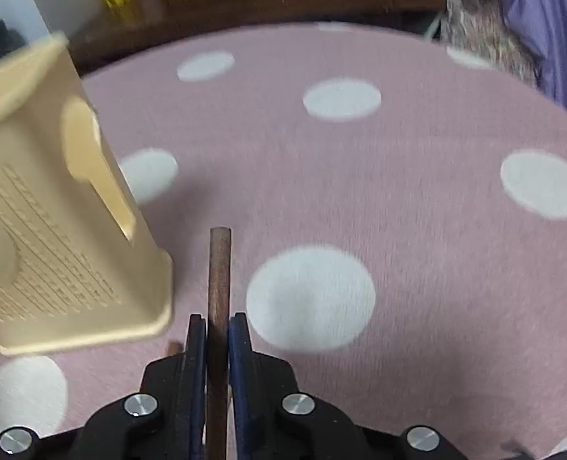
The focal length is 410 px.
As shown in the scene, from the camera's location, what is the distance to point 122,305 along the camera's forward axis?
194 mm

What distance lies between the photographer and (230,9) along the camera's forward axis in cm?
60.2

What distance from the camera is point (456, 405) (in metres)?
0.165

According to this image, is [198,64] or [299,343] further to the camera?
[198,64]

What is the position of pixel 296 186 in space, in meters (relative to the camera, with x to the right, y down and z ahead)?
(0.009, -0.030, 0.280)

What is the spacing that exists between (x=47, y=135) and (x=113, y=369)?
0.141 m

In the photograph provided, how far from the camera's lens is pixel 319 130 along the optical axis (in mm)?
319

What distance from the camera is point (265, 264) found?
239 millimetres

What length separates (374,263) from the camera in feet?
0.745

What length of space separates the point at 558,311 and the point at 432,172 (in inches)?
5.04

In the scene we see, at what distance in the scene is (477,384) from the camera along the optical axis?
0.556 ft

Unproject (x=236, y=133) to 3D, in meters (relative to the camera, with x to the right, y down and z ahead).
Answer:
(-0.039, -0.082, 0.337)

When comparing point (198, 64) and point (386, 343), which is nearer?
point (386, 343)

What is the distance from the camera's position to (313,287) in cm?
22.3

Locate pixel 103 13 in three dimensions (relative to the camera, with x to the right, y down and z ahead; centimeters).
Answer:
(-43.0, -54.6, 83.2)

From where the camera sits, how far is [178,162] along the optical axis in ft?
1.061

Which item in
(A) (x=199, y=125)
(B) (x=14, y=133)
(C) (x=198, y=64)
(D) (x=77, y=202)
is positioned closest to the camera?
(B) (x=14, y=133)

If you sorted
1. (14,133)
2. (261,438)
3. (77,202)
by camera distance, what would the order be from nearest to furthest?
(261,438)
(14,133)
(77,202)

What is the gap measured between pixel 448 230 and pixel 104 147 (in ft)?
0.650

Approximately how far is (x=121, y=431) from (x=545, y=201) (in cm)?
27.3

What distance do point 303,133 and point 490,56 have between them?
0.486 m

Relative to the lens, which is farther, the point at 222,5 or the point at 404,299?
the point at 222,5

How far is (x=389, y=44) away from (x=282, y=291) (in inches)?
12.75
